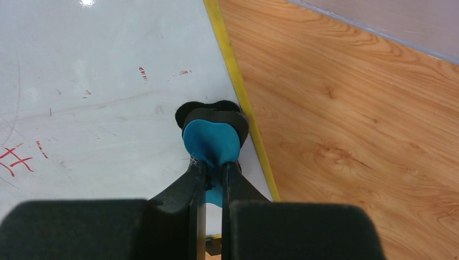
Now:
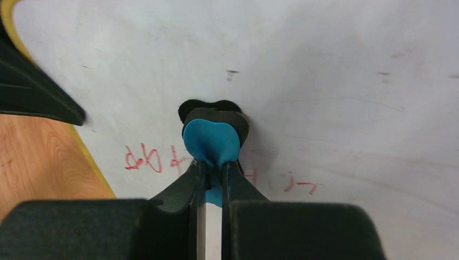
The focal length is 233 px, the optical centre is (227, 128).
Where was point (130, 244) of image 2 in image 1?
on the gripper
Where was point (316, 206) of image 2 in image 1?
on the gripper
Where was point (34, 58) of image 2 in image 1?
out of view
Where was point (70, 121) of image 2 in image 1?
out of view
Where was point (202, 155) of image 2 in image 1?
on the gripper
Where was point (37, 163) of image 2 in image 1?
out of view
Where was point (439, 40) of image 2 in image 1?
out of view
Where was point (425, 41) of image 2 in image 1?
out of view
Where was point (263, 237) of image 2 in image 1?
on the gripper
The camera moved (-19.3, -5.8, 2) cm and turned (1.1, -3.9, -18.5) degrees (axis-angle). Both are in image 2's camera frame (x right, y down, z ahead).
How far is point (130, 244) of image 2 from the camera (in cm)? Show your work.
In image 1: it moves with the camera, so can't triangulate
Estimated depth ≈ 3.0 cm
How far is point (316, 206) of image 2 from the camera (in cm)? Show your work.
In image 1: it moves with the camera, so can't triangulate
Estimated depth ≈ 3.3 cm
